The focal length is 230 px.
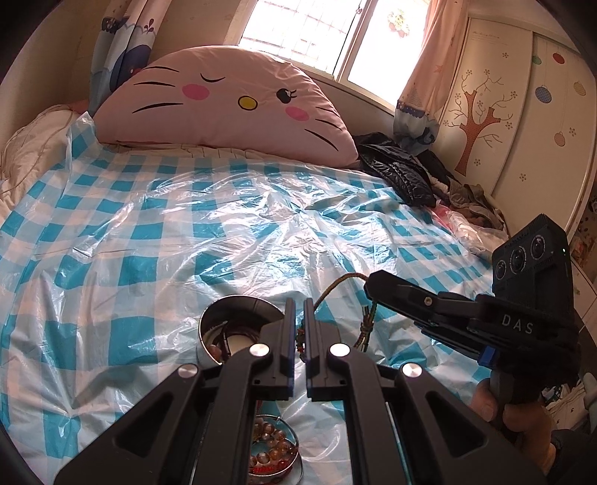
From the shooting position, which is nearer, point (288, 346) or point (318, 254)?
point (288, 346)

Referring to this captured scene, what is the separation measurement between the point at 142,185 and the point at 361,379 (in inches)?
23.52

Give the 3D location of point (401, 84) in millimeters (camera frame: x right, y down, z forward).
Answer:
(693, -1124, 1139)

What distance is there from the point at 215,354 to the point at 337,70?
147.4 centimetres

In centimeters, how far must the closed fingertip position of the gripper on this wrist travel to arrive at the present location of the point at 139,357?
17.2

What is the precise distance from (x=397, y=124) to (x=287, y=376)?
4.902ft

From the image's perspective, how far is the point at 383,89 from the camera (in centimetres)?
115.8

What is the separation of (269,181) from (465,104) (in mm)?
1618

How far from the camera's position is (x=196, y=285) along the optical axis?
0.27 m

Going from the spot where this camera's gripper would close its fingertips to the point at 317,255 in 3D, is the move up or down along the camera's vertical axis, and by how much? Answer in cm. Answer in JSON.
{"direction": "up", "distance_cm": 2.6}

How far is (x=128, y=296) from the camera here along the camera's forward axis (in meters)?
0.21

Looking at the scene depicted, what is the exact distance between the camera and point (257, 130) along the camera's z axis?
0.73 m

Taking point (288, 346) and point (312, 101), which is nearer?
point (288, 346)

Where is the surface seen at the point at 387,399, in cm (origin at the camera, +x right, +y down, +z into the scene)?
(3.0, 5.1, 6.2)

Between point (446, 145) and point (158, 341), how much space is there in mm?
1902

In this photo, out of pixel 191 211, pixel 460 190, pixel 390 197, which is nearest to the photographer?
pixel 191 211

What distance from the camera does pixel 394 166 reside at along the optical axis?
0.95 metres

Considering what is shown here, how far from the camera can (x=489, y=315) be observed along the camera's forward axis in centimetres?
8.3

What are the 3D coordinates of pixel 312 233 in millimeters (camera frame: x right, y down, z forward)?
(25, -32, 435)

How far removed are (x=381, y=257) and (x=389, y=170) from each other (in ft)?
2.15

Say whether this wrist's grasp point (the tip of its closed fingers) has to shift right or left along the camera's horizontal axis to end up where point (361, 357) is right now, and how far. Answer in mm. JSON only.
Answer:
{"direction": "right", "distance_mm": 22}

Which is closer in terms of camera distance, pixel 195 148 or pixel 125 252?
pixel 125 252

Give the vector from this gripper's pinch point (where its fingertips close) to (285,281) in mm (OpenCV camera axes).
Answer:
(-20, 11, 199)

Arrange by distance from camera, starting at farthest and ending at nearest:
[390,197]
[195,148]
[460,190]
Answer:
[460,190]
[390,197]
[195,148]

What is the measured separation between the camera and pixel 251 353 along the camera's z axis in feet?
0.25

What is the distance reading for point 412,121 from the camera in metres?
1.09

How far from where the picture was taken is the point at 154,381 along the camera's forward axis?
156 millimetres
